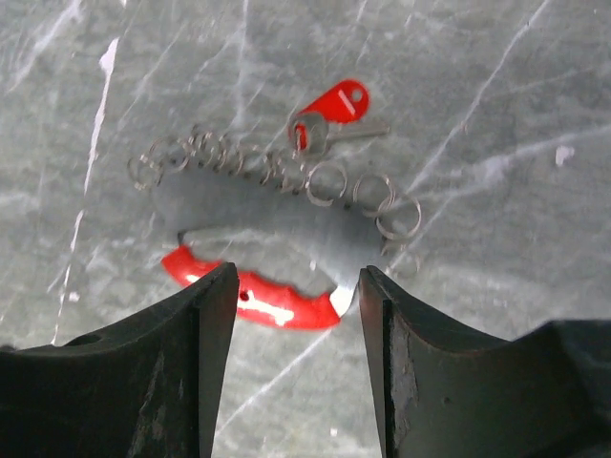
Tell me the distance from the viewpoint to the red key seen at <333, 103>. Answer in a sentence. Its depth is about 20.4 centimeters.
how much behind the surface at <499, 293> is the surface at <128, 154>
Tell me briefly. 3.8 centimeters, approximately.
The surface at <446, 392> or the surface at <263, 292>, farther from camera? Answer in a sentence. The surface at <263, 292> is the more distant one.
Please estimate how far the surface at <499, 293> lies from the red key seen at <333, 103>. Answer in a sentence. It comes to 13.6 centimeters.
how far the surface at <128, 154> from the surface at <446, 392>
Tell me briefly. Roughly 23.8 centimeters in a straight line.
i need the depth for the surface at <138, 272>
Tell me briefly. About 24.9 centimeters from the camera.
